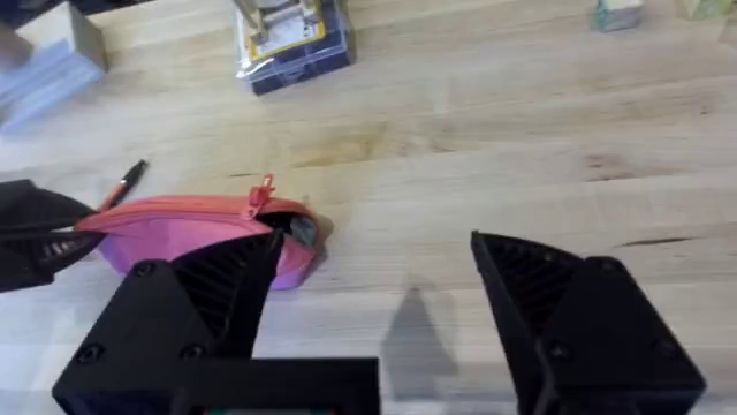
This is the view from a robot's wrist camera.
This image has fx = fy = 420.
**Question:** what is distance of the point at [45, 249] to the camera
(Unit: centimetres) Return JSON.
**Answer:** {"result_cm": 35.6}

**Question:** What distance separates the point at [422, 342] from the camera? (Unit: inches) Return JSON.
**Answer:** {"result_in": 14.3}

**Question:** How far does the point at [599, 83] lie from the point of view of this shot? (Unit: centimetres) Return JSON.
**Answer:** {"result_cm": 41.1}

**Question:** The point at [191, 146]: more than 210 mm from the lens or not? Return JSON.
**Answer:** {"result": true}

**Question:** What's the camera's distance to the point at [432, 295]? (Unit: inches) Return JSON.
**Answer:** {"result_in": 14.8}

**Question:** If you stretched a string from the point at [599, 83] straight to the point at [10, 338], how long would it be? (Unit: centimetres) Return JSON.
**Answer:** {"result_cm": 68.8}

